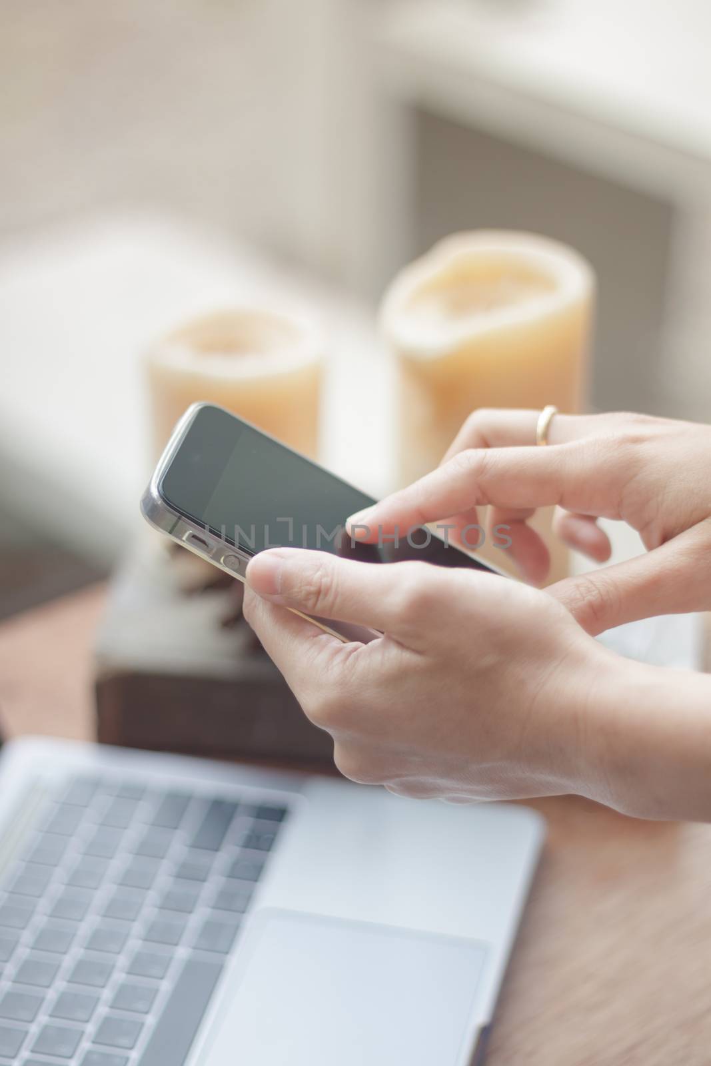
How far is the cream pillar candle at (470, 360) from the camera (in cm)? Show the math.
Opposite edges: (437, 243), (437, 465)
True span ≈ 11.0 cm
Span in the image = 465 - 243 = 222 px
Focal length ≈ 2760 px
Depth = focal length · true span / span in the image = 2760 · 11.0 / 222 = 136.8 cm
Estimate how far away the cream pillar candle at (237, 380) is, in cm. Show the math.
Opposite edges: (148, 382), (324, 382)
True span ≈ 8.8 cm
Span in the image = 324 - 148 = 176 px
Depth = focal length · true span / span in the image = 2760 · 8.8 / 176 = 138.0 cm
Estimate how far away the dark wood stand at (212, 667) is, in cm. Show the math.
Opposite edges: (97, 740), (330, 740)
True span ≈ 11.8 cm
Span in the image = 330 - 97 = 233 px
Depth = focal length · true span / span in the image = 2760 · 11.8 / 233 = 139.8 cm
